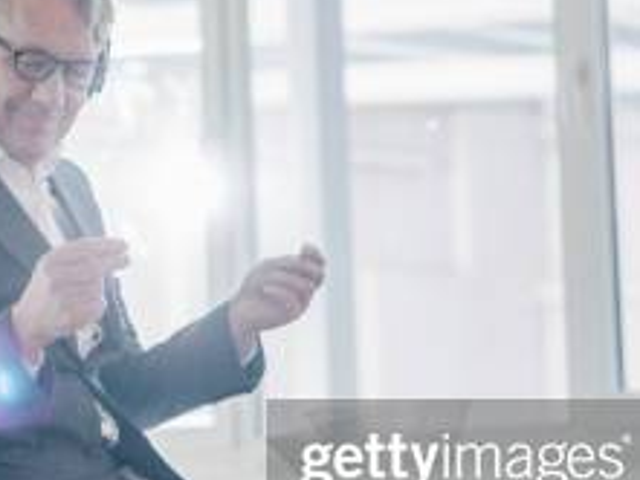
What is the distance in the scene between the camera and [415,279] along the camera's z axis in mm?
8775

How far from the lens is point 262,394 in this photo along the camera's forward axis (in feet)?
16.1

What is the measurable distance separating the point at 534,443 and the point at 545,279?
17.2ft

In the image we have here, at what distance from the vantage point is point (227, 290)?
488cm

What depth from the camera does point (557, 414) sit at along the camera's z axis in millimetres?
4383

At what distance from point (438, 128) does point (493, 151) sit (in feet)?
3.20

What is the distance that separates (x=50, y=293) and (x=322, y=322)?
2597 millimetres

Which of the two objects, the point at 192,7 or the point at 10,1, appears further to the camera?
the point at 192,7

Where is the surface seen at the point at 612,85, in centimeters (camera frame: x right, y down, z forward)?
(55, -29, 436)

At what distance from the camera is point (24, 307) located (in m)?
2.43

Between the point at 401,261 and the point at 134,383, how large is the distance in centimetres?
555

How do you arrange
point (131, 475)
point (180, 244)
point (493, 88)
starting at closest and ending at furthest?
point (131, 475), point (180, 244), point (493, 88)

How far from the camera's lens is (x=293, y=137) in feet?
16.6

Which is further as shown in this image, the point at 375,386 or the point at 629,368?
the point at 375,386

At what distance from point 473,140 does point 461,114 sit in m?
0.64

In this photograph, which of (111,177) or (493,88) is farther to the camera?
(493,88)

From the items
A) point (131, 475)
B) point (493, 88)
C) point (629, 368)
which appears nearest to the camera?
point (131, 475)

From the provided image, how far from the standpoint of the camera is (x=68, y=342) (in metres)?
2.71

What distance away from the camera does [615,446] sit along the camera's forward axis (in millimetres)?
4234

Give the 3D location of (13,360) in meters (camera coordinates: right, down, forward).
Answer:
(-0.34, 0.13, 2.46)

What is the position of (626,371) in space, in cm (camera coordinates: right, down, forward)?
(58, 25, 435)

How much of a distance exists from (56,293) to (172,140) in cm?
283

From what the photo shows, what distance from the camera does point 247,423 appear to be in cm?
491
